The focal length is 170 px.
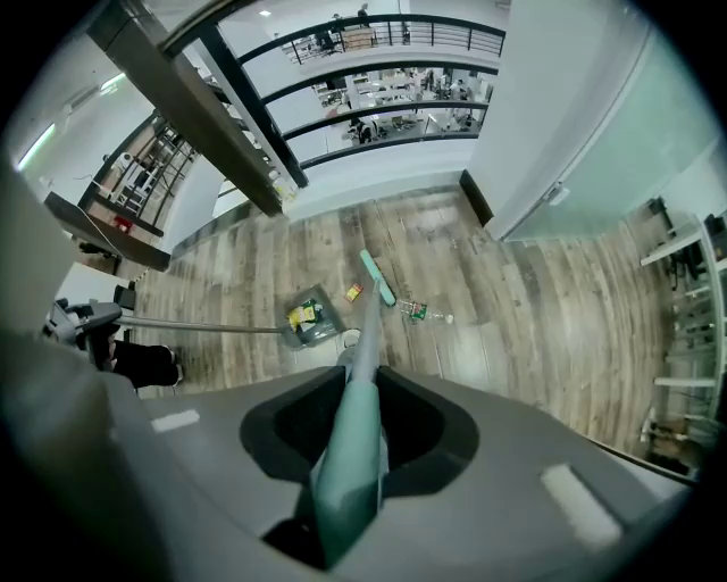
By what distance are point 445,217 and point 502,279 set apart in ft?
1.379

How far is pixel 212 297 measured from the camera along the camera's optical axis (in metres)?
0.938

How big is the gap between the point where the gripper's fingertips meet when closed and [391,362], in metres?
0.656

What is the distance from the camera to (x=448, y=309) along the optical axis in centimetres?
70.8

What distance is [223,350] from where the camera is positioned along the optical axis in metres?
0.831

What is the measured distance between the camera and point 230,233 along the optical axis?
1.053 metres

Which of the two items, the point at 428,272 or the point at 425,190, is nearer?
the point at 428,272

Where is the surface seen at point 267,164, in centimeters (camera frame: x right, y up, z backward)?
(-53.7, 67.7, -77.0)

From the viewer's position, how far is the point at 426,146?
0.846 meters

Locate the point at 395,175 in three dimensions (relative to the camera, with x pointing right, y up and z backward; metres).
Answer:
(0.169, 0.582, -0.815)

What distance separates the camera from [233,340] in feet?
2.739

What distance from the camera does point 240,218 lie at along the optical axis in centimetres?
106.9

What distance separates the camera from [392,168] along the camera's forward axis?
0.830 meters

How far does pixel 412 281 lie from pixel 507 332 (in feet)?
1.657

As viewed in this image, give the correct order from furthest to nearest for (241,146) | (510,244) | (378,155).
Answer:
1. (378,155)
2. (510,244)
3. (241,146)

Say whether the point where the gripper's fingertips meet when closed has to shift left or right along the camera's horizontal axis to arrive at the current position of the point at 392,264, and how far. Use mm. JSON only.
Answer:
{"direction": "right", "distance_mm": 141}

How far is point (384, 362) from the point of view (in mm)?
695

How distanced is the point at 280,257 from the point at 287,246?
0.079 meters

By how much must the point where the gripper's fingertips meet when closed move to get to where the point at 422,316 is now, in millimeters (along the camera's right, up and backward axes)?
(238, -70, -555)

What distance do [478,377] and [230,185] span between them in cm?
390.3

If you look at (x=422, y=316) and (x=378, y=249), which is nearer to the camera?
(x=422, y=316)

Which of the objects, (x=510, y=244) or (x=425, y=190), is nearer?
(x=510, y=244)

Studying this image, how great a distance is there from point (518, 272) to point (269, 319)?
1296mm

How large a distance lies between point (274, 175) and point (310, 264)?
495 mm

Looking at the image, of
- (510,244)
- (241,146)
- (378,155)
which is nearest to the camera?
(241,146)

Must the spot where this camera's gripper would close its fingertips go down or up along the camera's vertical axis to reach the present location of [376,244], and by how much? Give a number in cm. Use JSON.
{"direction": "up", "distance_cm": 25.4}

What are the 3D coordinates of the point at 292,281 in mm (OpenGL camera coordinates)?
(-373, 22, -861)
